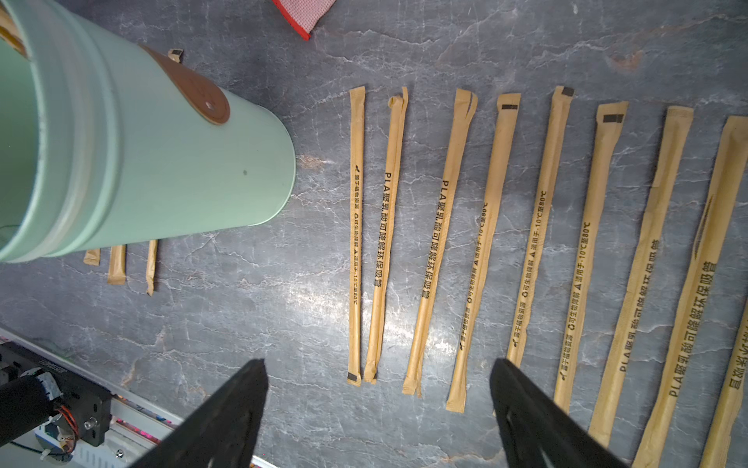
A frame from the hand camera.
With the gripper as reference, the mint-green cup sits to the left.
The approach depth from the fingertips to the mint-green cup is about 42 mm.
In the wrist camera image, the vertical offset of the mint-green cup from the gripper's pointing line is 60 mm up.
